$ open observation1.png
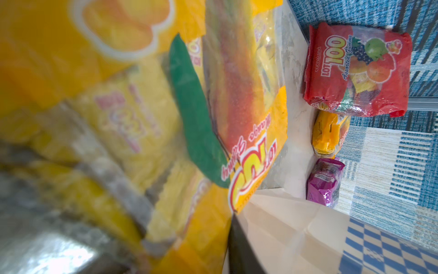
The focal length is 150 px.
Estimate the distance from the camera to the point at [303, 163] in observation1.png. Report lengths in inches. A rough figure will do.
15

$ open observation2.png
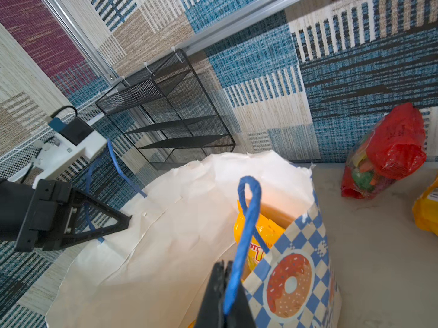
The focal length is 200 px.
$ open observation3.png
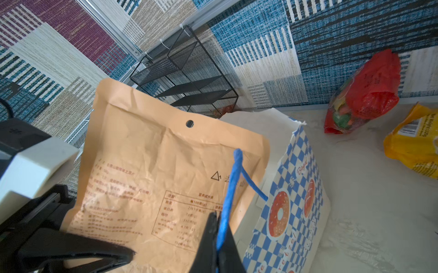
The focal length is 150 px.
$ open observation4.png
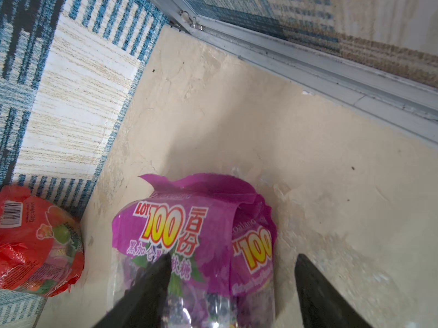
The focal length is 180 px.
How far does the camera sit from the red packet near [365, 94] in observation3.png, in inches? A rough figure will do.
12

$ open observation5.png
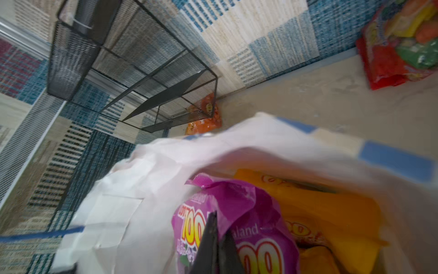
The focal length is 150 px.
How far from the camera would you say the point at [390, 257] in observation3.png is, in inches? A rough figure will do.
10

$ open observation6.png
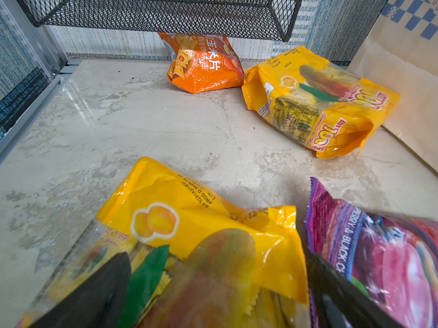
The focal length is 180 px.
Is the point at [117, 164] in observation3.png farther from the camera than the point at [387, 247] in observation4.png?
Yes

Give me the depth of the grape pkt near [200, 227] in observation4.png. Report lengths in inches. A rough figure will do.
5

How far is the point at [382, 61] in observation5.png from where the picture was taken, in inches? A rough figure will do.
9

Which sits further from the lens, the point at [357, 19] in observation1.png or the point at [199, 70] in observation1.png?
point at [357, 19] in observation1.png

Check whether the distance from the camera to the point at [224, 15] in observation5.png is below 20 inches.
Yes

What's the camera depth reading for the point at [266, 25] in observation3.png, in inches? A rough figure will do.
16

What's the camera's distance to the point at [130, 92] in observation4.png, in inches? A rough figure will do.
14

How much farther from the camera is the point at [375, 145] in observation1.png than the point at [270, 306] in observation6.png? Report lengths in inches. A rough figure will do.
18

